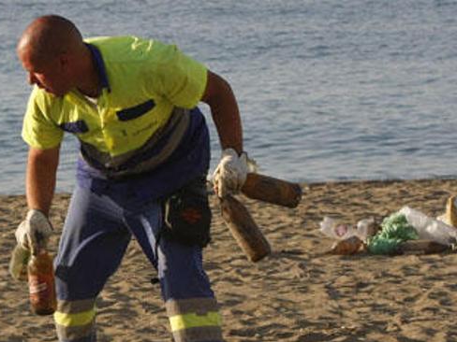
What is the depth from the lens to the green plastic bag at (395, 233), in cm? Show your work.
Edge pixels: (367, 252), (406, 218)
Real size across the line of sight ~ 33.9 cm
Size in pixels = sqrt((406 - 367)**2 + (252 - 218)**2) = 52 px
Focal length ~ 3090 px
Depth = focal length * real size / size in pixels = 3090 * 33.9 / 52 = 2014.4 cm
